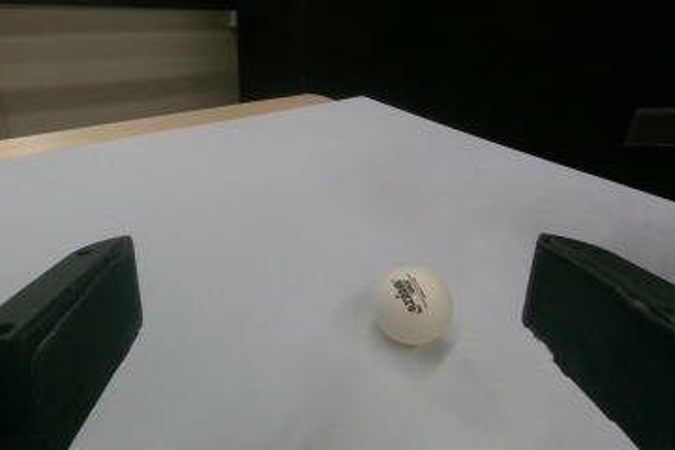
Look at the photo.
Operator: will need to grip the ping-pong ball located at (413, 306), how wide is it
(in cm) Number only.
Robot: 3.6
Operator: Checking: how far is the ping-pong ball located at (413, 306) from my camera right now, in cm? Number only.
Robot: 19.0
